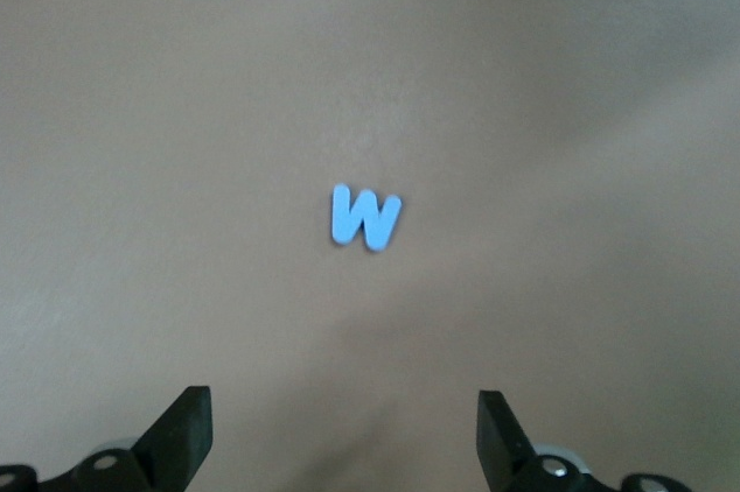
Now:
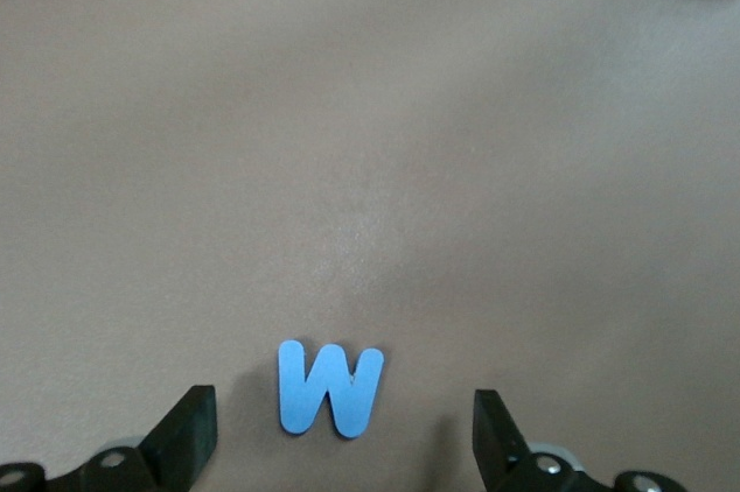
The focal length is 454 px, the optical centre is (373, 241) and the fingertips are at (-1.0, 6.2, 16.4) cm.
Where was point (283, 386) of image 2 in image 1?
[334, 213]
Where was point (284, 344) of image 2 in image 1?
[336, 186]
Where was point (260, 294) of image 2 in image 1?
[321, 153]
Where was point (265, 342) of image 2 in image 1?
[324, 185]
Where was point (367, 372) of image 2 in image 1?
[389, 211]
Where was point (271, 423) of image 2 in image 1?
[324, 238]
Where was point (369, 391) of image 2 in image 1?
[390, 223]
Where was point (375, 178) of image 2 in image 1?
[408, 79]
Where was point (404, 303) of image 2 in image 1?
[419, 169]
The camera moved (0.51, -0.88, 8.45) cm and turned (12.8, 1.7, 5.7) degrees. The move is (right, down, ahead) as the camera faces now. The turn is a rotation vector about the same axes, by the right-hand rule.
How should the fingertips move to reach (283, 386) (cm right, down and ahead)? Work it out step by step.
Same point in image 1: (334, 213)
Lens distortion: small
Without the rotation = (334, 213) rotated by (-12.8, -1.7, -5.7) degrees = (322, 320)
Disparity in y = 320 - 386 = -66 px
Pixels from centre = 320 - 241 = 79 px
Depth = (focal length * move down - pixels from centre * move ahead) / disparity = (454 * (-0.88) - 79 * 8.45) / (-66) = (-399.52 - 667.55) / (-66) = -1067.07 / (-66) = 16.2 cm
Right of the camera = (x - centre x) * depth / focal length = (283 - 373) * 16.2 / 454 = -3.2 cm
Down from the camera = (y - centre y) * depth / focal length = (386 - 241) * 16.2 / 454 = 5.2 cm
From the fingertips = (right, down, depth) - fingertips = (-3.2, 5.2, 16.2) - (-1.0, 6.2, 16.4) = (-2.2, -1.0, -0.2) cm
If I closed now, would that point be between the fingertips? maybe
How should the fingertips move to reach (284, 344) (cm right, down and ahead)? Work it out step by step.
Same point in image 1: (336, 186)
Lens distortion: small
Without the rotation = (336, 186) rotated by (-12.8, -1.7, -5.7) degrees = (322, 292)
Disparity in y = 292 - 344 = -52 px
Pixels from centre = 292 - 241 = 51 px
Depth = (focal length * move down - pixels from centre * move ahead) / disparity = (454 * (-0.88) - 51 * 8.45) / (-52) = (-399.52 - 430.95) / (-52) = -830.47 / (-52) = 16.0 cm
Right of the camera = (x - centre x) * depth / focal length = (284 - 373) * 16.0 / 454 = -3.1 cm
Down from the camera = (y - centre y) * depth / focal length = (344 - 241) * 16.0 / 454 = 3.6 cm
From the fingertips = (right, down, depth) - fingertips = (-3.1, 3.6, 16.0) - (-1.0, 6.2, 16.4) = (-2.1, -2.6, -0.4) cm
If I closed now, would that point be between the fingertips? no
